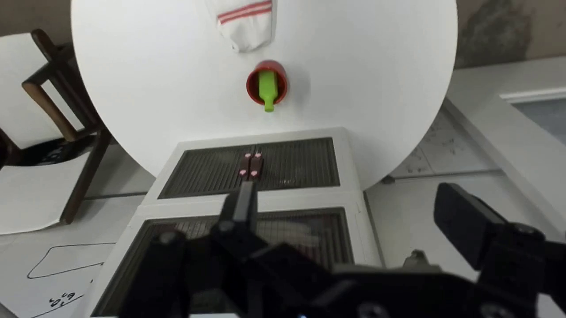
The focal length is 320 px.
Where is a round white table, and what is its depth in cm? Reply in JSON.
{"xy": [376, 88], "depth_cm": 78.0}
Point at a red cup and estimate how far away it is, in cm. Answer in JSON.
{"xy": [253, 91], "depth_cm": 75.6}
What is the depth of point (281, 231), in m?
0.58
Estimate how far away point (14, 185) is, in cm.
138.9
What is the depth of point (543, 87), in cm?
116.3
